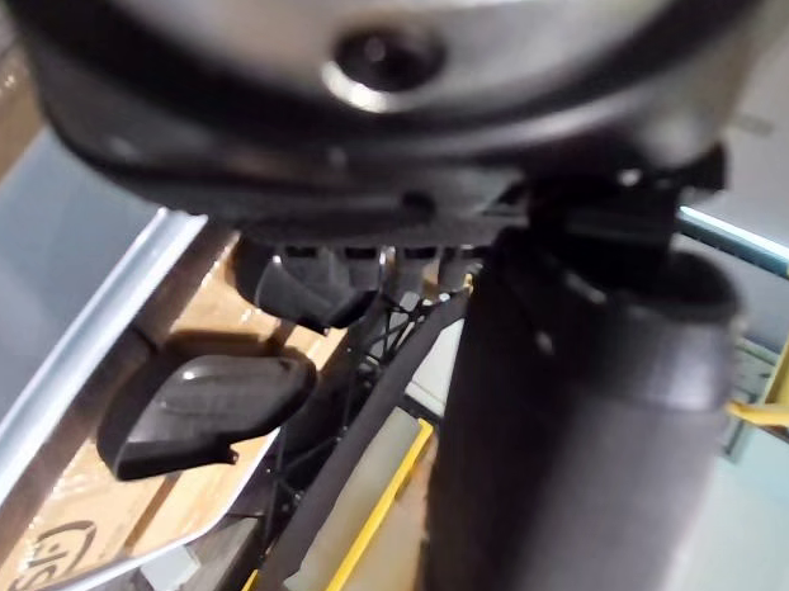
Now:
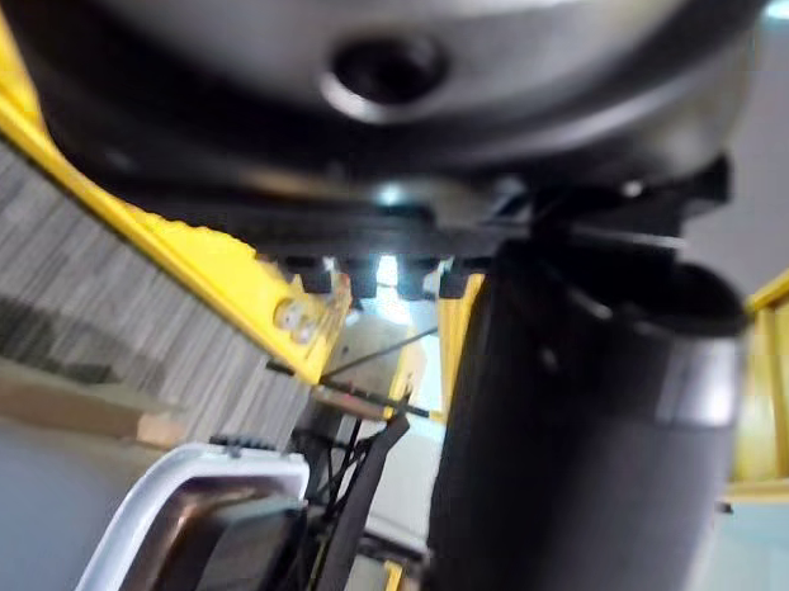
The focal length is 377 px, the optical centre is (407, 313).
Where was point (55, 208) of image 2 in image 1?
out of view
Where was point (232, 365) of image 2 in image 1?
hidden
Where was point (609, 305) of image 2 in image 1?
on the gripper
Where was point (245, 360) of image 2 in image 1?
hidden
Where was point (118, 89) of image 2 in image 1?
on the gripper
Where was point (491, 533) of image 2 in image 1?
on the gripper
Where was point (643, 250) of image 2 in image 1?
on the gripper
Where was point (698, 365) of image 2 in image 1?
moved
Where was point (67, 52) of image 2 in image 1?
on the gripper
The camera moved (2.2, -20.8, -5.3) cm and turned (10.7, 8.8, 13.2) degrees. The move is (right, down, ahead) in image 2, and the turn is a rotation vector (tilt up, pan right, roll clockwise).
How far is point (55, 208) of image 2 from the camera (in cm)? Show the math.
In image 1: out of view, so can't triangulate
Depth by eye ≈ 68.0 cm
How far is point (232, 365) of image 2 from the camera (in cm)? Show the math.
In image 1: hidden, so can't triangulate
Depth by eye ≈ 131.1 cm
